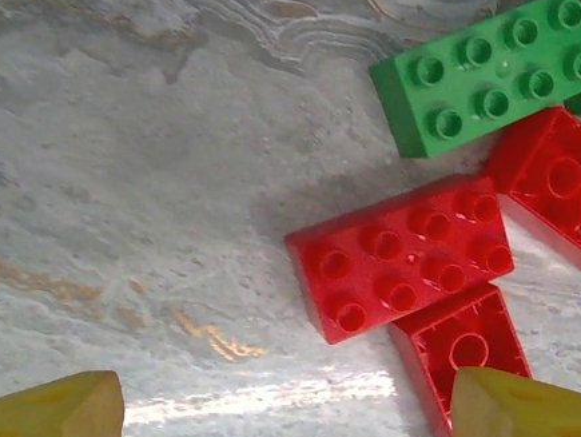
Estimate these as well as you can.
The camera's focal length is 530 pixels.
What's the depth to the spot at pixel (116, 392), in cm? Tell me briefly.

The spot at pixel (116, 392) sits 9.1 cm from the camera.

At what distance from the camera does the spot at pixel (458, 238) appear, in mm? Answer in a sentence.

Seen from the camera, the spot at pixel (458, 238) lies at a depth of 158 mm.

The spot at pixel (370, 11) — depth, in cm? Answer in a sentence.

The spot at pixel (370, 11) is at a depth of 16.4 cm.

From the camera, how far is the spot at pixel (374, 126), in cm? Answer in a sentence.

The spot at pixel (374, 126) appears at a camera distance of 16.9 cm.

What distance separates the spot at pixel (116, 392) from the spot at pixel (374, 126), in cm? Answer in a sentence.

The estimated distance from the spot at pixel (374, 126) to the spot at pixel (116, 392) is 11.4 cm.

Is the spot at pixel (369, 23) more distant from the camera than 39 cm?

no

